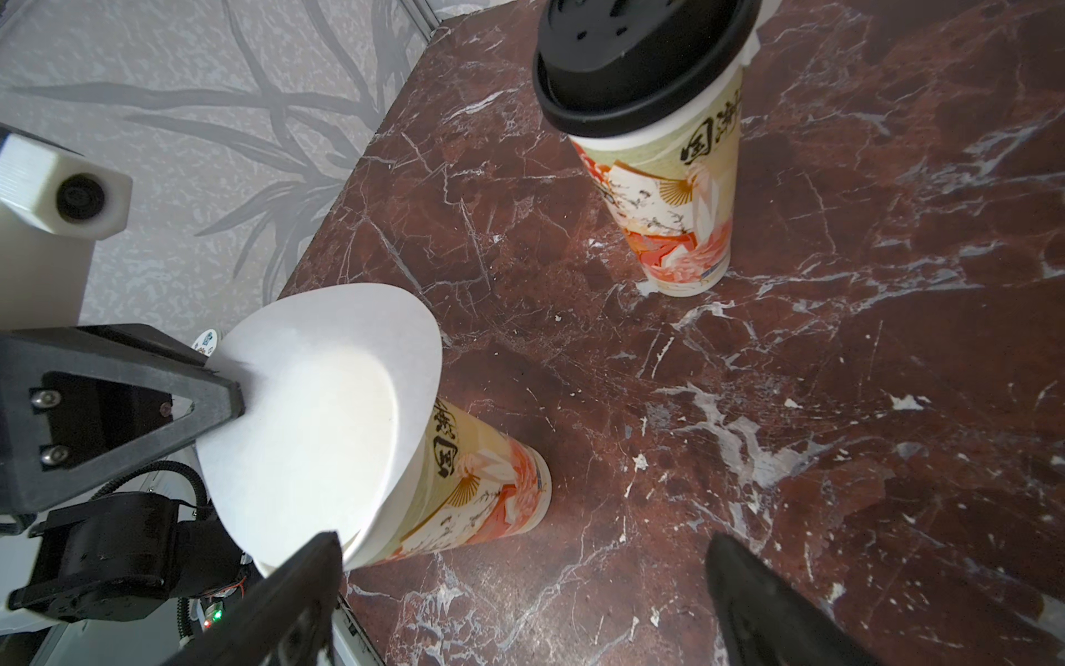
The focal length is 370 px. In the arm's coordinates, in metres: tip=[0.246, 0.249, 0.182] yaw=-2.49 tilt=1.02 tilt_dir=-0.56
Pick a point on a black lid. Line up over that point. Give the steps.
Black lid: at (627, 56)
Where the gripper would land: (660, 542)
Offset right in the picture ≈ 0.047 m (measured in the arm's xy plane; from this camera angle, the point appears left of the landing spot)
Offset up in the picture ≈ 0.140 m
Picture right, in the arm's axes = (cos(yaw), sin(yaw)) = (cos(-2.49), sin(-2.49)) = (-0.795, -0.606)
Picture up, in the arm's axes = (-sin(yaw), cos(yaw)) = (0.606, -0.795)
Move = offset right × picture right + offset up × picture up = 0.047 × (-0.795, -0.606) + 0.140 × (0.606, -0.795) = (0.047, -0.140) m
New position = tip + move = (0.246, 0.249) + (0.047, -0.140) = (0.293, 0.109) m
Distance to move = √(0.047² + (-0.140)²) = 0.148 m
Already lined up (within 0.02 m)? 0.148 ≥ 0.02, so no
